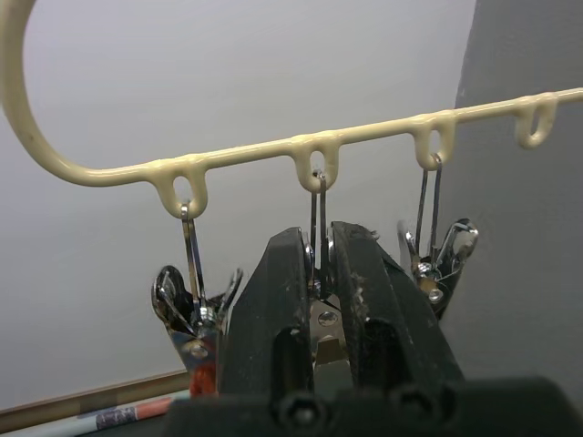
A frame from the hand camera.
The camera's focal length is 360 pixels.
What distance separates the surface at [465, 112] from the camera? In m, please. It's about 0.127 m away.
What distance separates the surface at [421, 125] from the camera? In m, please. It's about 0.123 m away.
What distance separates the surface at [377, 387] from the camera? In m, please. It's about 0.065 m away.
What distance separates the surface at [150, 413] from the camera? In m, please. It's about 0.893 m away.
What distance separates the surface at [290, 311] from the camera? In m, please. It's about 0.069 m away.
